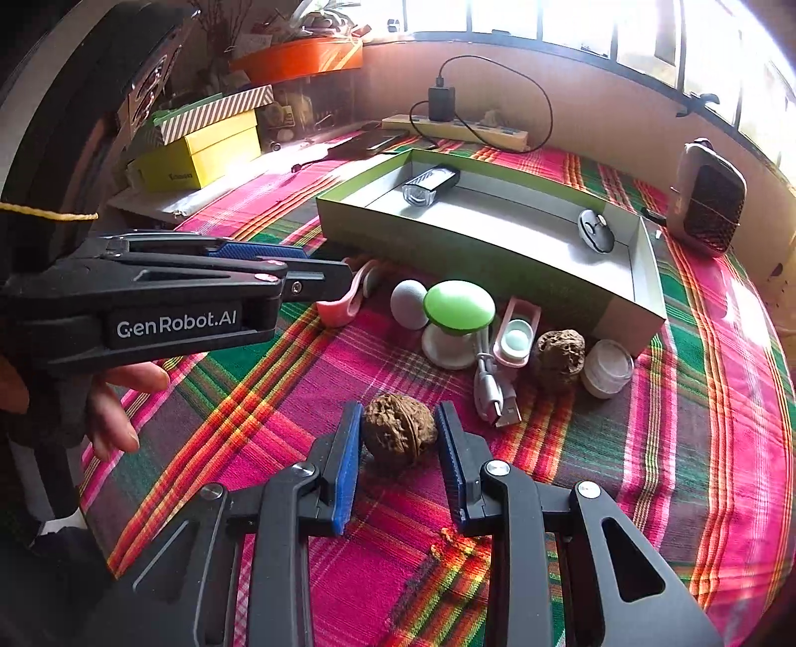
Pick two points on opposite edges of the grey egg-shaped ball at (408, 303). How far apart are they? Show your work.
Real size ~ 2.6 cm
Edges: (407, 279), (410, 330)
Size in pixels = sqrt((410 - 407)**2 + (330 - 279)**2) = 51 px
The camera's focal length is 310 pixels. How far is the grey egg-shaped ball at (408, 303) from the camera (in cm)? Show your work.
Depth = focal length * real size / size in pixels = 310 * 2.6 / 51 = 15.8 cm
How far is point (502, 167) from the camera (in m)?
0.24
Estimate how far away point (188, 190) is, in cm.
38.1
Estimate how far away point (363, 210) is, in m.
0.19
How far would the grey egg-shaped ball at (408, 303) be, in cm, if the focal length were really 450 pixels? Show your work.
Depth = focal length * real size / size in pixels = 450 * 2.6 / 51 = 22.9 cm
